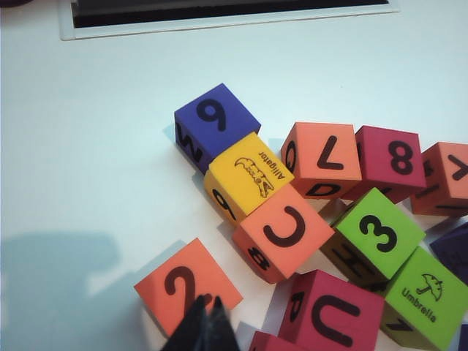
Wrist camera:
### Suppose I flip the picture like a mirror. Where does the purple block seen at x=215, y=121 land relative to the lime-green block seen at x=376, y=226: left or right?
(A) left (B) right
B

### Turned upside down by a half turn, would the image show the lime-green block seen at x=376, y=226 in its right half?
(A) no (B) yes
A

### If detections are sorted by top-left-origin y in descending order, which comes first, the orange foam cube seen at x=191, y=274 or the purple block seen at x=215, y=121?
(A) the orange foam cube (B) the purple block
A

